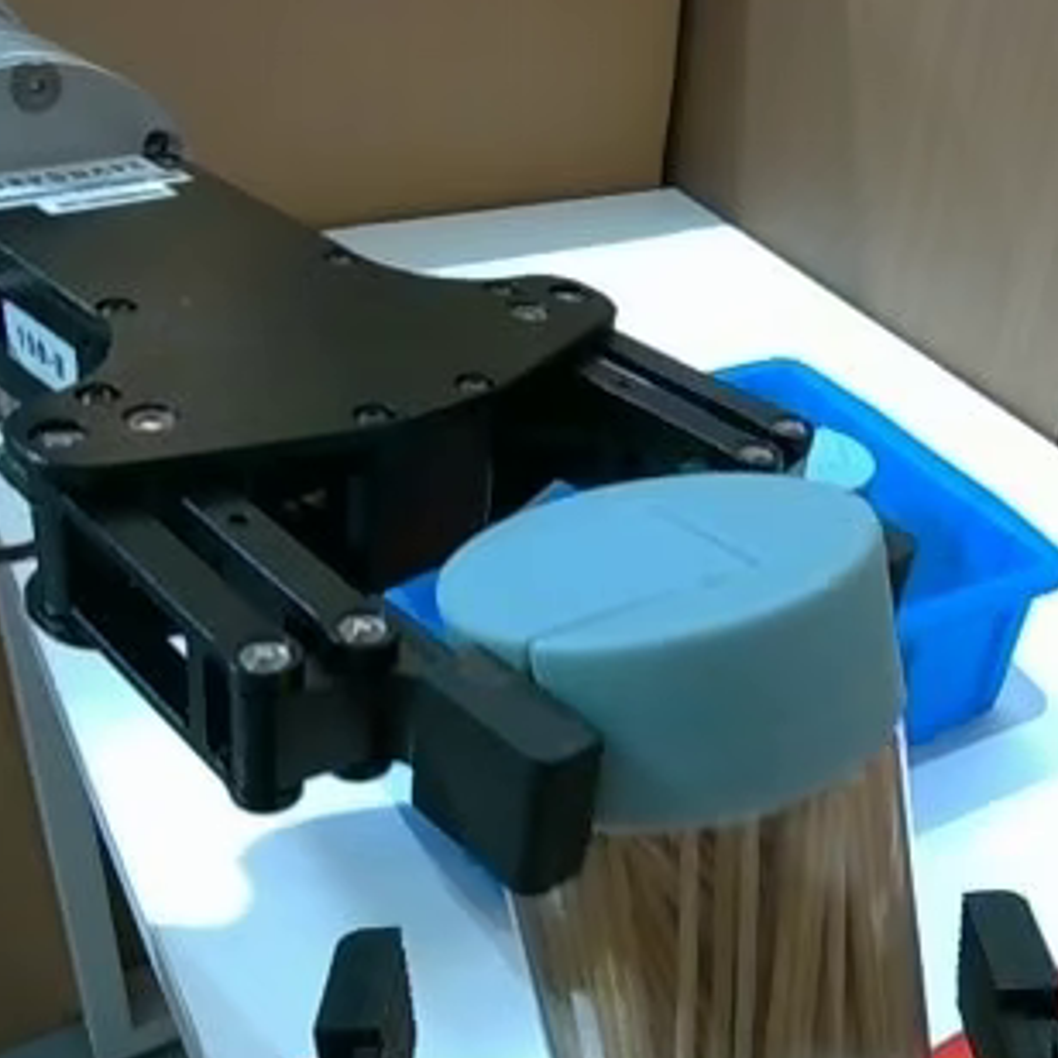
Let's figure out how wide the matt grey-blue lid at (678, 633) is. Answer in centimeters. 3.9
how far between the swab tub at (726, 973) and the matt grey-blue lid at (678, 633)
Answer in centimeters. 3.9
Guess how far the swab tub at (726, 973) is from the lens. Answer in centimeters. 14.1
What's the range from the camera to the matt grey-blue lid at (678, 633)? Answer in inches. 5.1
